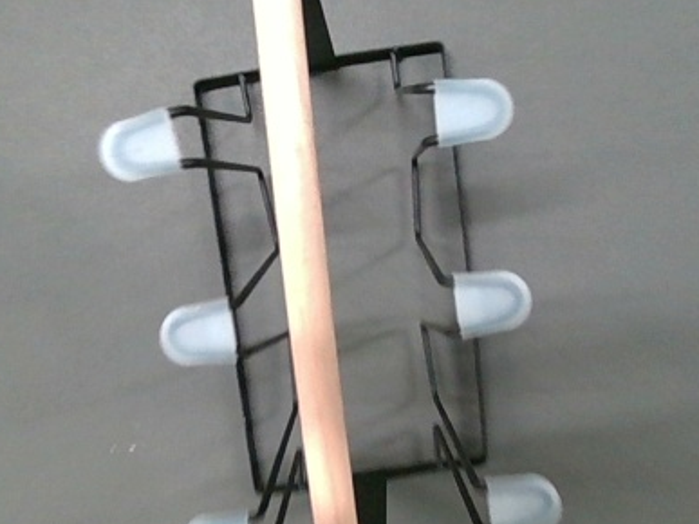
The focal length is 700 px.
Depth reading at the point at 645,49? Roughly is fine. 370 millimeters.
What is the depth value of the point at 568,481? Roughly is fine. 385 millimeters.
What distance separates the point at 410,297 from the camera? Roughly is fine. 382 millimeters.
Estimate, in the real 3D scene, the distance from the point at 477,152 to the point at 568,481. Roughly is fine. 190 millimeters.
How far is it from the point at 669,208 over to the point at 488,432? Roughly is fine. 155 millimeters.
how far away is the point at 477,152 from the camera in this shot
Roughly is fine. 376 millimeters.
